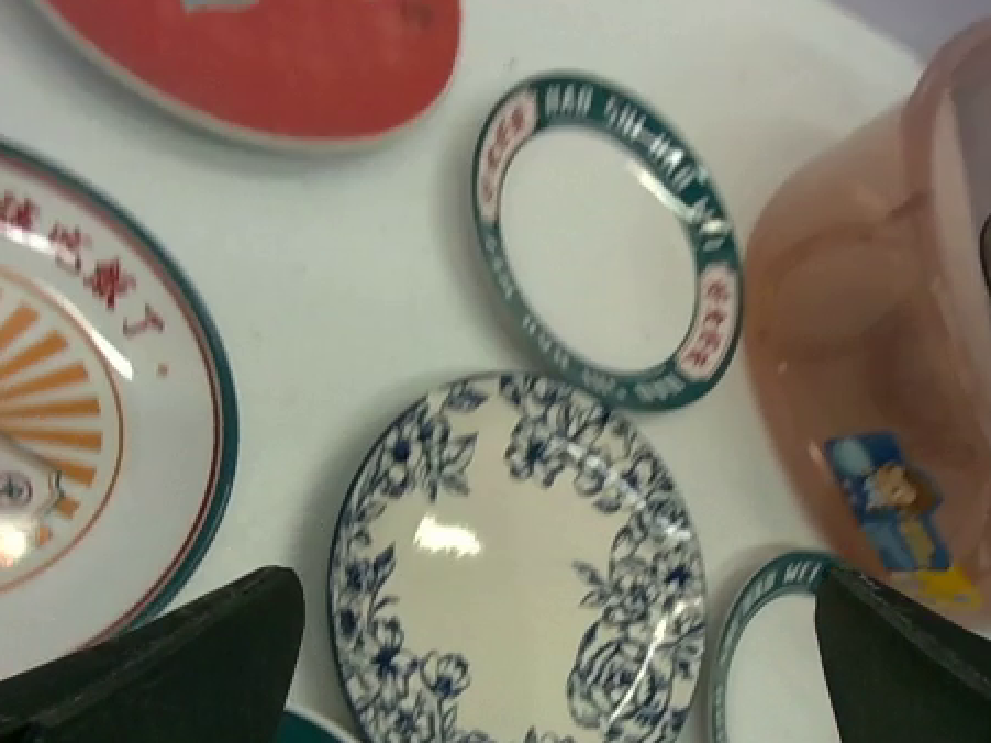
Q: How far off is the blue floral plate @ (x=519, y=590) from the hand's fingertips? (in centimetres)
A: 27.4 cm
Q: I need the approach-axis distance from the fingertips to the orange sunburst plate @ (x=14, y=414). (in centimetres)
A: 12.8 cm
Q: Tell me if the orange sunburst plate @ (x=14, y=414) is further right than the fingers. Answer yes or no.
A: no
